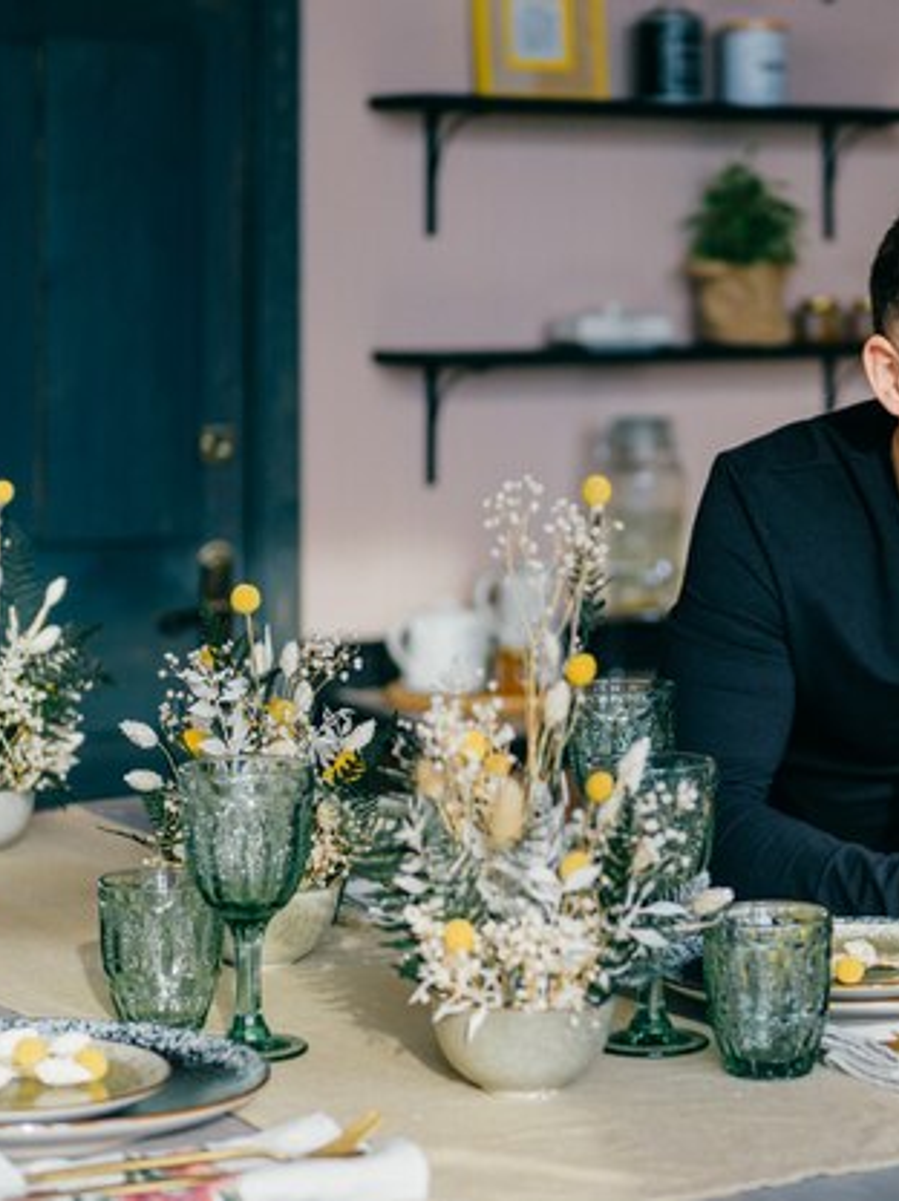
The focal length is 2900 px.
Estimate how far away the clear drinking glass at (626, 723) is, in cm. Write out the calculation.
Endpoints: (614, 675), (614, 772)
Real size ~ 7.4 cm
Apparent size = 772 - 675 = 97 px
Distance = focal length * real size / apparent size = 2900 * 7.4 / 97 = 221.2 cm
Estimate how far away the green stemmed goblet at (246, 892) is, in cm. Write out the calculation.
Endpoints: (264, 754), (264, 1059)
Real size ~ 20.1 cm
Apparent size = 1059 - 754 = 305 px
Distance = focal length * real size / apparent size = 2900 * 20.1 / 305 = 191.1 cm
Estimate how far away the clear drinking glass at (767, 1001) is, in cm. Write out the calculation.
Endpoints: (767, 900), (767, 1080)
Real size ~ 11.7 cm
Apparent size = 1080 - 900 = 180 px
Distance = focal length * real size / apparent size = 2900 * 11.7 / 180 = 188.5 cm
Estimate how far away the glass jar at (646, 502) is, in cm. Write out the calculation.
Endpoints: (633, 415), (654, 616)
Real size ~ 33.0 cm
Apparent size = sqrt((654 - 633)**2 + (616 - 415)**2) = 202 px
Distance = focal length * real size / apparent size = 2900 * 33.0 / 202 = 473.8 cm
